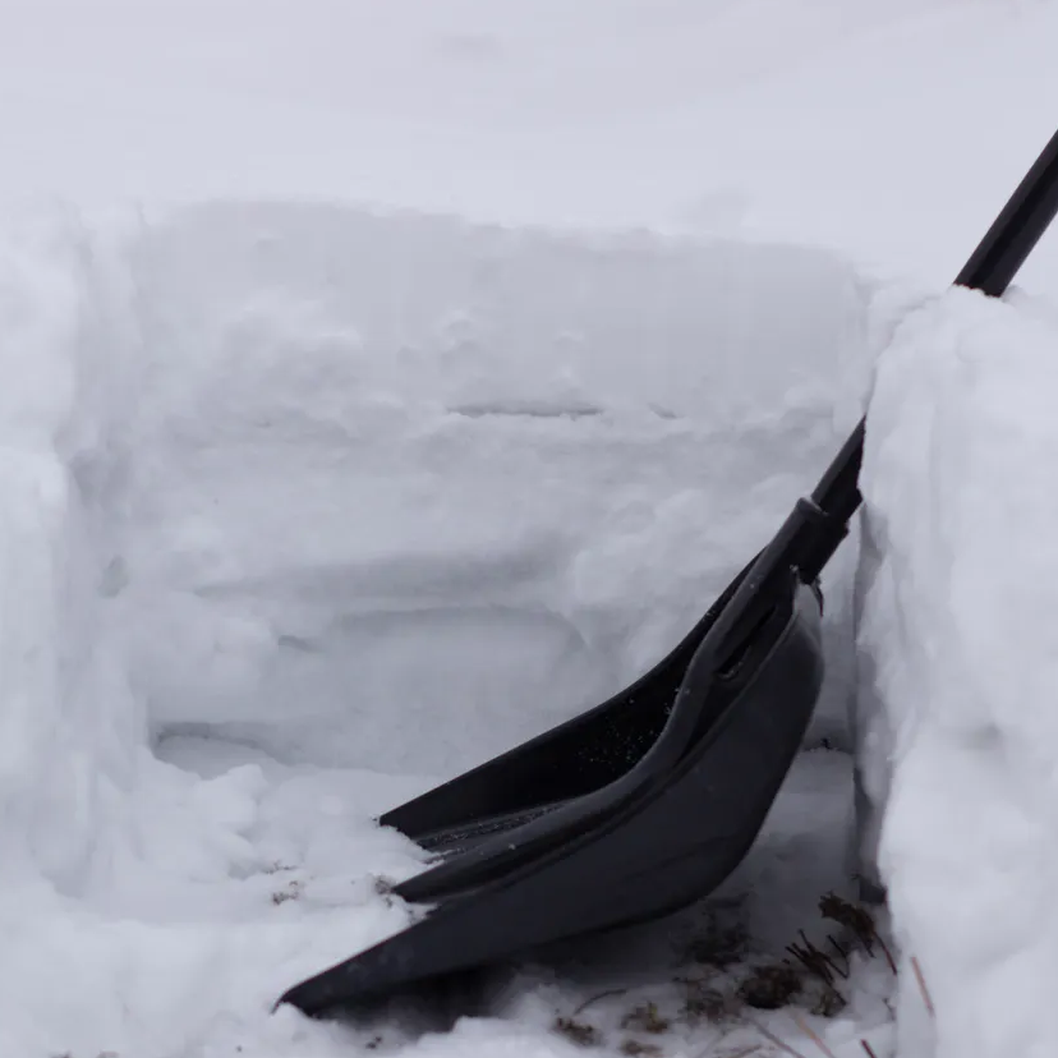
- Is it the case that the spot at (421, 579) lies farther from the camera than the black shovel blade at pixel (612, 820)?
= yes
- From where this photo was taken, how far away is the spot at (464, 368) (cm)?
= 143.8
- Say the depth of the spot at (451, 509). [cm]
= 147.0
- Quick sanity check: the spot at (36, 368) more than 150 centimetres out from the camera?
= no
